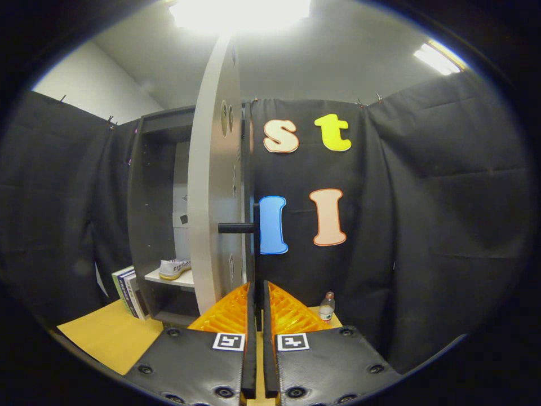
> How far would I have to move to get from the point at (154, 213) to the cabinet at pixel (152, 186) in a straight line? Use a full sentence.
The segment joining the point at (154, 213) and the cabinet at pixel (152, 186) has a length of 12.0 cm.
> Please estimate how far the point at (137, 302) lies from the point at (369, 145). Use a full sentence.
The point at (137, 302) and the point at (369, 145) are 143.3 cm apart.
> What depth would a depth sensor at the camera report for the cabinet at pixel (152, 186)? Use a full sentence.
In camera coordinates, the cabinet at pixel (152, 186) has a depth of 59.0 cm.
> Work out how far the point at (369, 145) is from the camera's viewpoint. Use a full sentence.
Along the camera's viewing axis, the point at (369, 145) is 86.9 cm out.
> Quick one: depth of the point at (388, 285)? Use a full sentence.
Relative to the camera, the point at (388, 285) sits at a depth of 74.8 cm.
